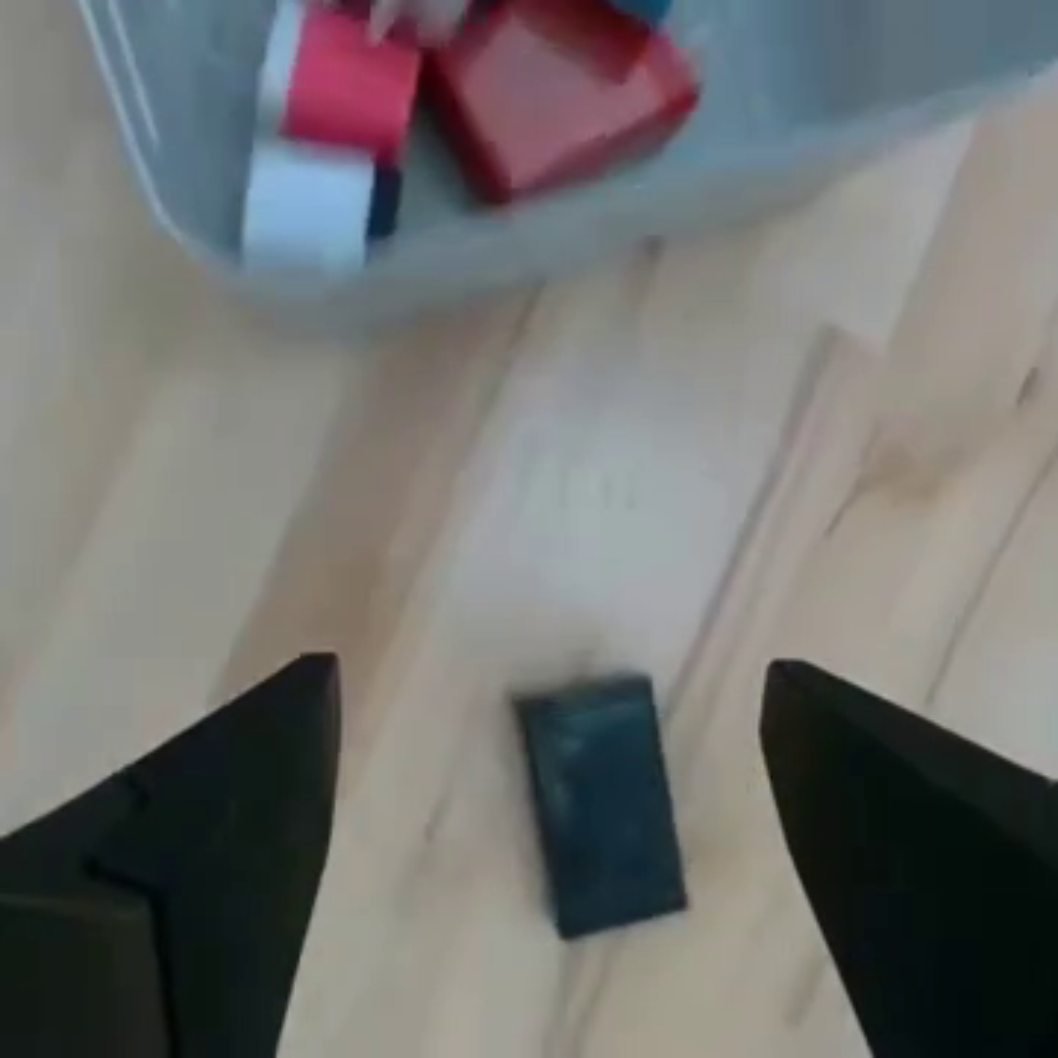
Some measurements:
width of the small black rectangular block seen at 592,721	0.035 m
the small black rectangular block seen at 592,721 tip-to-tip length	0.061 m
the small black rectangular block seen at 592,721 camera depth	0.242 m
